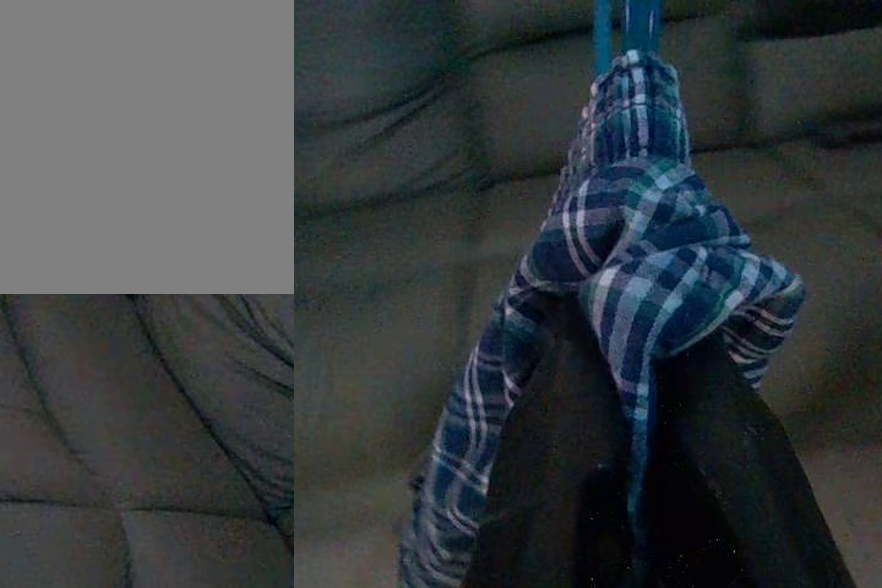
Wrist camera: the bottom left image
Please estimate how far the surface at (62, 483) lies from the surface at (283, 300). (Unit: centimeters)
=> 44.2 cm
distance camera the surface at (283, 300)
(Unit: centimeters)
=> 82.8 cm
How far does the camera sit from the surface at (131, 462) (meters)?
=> 0.684 m
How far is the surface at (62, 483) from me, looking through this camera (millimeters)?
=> 587 mm
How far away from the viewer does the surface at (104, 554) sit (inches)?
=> 21.8 in
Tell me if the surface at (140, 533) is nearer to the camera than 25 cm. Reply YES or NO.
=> NO
